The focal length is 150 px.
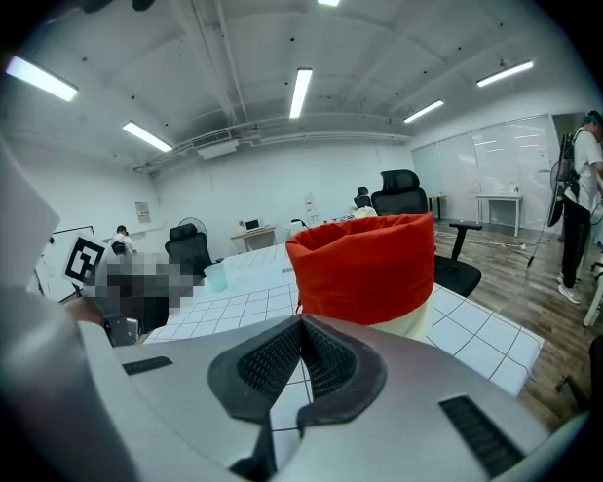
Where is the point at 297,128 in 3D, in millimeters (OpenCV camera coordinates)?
(-109, -2939, 3288)

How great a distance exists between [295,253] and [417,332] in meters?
0.169

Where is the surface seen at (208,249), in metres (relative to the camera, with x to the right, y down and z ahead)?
(-2.540, 0.238, 3.669)

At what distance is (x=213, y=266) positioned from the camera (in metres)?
0.528

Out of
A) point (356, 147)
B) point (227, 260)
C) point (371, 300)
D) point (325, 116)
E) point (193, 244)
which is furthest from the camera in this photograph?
point (356, 147)

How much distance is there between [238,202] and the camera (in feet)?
11.946

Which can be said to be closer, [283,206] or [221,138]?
[221,138]

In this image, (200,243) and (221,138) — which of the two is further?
(221,138)

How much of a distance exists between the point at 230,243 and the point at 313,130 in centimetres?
373.3

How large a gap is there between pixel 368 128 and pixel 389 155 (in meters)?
1.220

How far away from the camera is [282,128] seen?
3235 millimetres

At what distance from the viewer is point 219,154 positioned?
3.190 meters

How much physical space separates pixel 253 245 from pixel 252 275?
3.456m

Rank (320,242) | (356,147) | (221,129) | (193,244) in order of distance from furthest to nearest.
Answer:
(356,147)
(221,129)
(193,244)
(320,242)

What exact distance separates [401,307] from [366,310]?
3.2 centimetres

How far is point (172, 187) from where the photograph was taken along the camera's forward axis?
10.672 ft

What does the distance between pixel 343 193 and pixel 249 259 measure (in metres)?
3.814

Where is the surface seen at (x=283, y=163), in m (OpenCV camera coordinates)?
(-0.476, -2.101, 3.693)

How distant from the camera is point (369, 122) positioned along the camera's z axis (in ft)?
11.509

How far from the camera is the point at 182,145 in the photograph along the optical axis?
100.77 inches

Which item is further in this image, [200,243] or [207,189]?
[207,189]

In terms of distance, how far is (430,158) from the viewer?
336.9 centimetres

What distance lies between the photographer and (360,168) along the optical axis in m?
4.048
